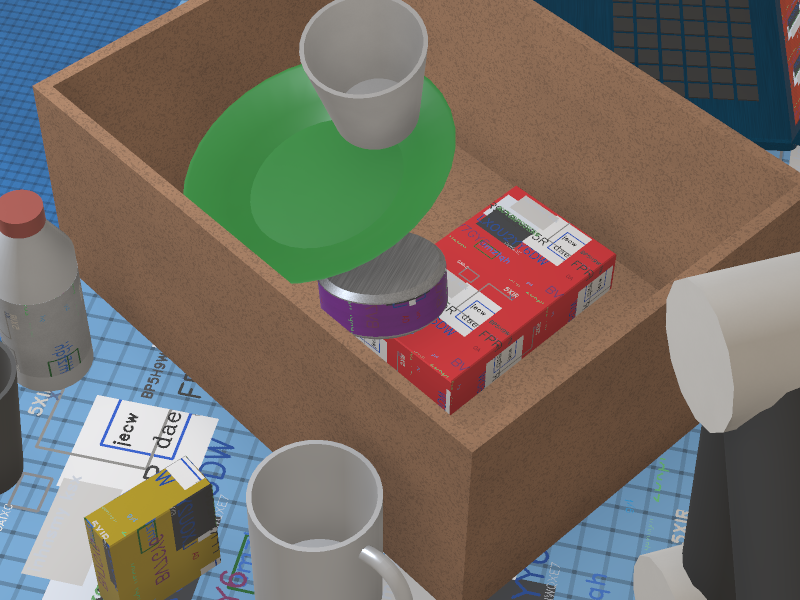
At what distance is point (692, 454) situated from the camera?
3.786 feet

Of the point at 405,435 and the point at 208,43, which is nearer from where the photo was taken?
the point at 405,435

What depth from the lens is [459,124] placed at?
4.350 feet

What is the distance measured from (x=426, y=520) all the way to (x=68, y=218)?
1.158 feet

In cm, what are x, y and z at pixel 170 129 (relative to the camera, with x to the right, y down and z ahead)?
(-16.1, -12.0, 124.1)

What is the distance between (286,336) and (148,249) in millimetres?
140

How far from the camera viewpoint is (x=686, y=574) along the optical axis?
2.830ft

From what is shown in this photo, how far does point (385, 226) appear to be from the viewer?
1.153 metres

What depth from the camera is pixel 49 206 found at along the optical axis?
2616 millimetres

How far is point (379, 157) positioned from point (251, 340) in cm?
18.3

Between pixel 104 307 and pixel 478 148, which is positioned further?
pixel 478 148

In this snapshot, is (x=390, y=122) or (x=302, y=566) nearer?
(x=302, y=566)

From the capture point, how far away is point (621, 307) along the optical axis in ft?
4.052

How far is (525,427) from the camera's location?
0.972 m

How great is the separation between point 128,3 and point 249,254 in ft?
6.522

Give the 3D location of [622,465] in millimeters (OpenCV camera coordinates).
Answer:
(140, 104, 1113)

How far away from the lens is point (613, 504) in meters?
1.127
